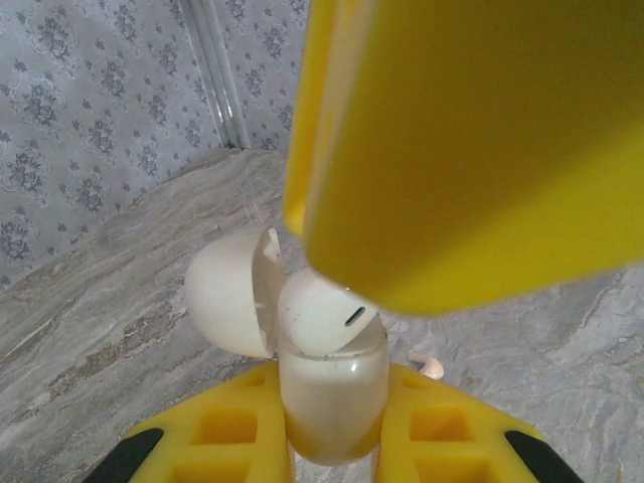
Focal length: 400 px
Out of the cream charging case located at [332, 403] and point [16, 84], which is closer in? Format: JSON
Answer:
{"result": "cream charging case located at [332, 403]"}
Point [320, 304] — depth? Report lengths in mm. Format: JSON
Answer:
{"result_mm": 62}
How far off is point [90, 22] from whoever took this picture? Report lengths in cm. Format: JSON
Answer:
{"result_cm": 53.5}
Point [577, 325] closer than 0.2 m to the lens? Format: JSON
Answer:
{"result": false}
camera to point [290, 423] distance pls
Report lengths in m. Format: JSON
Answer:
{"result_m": 0.068}
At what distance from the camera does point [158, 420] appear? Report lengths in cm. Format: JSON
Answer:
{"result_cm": 6.4}
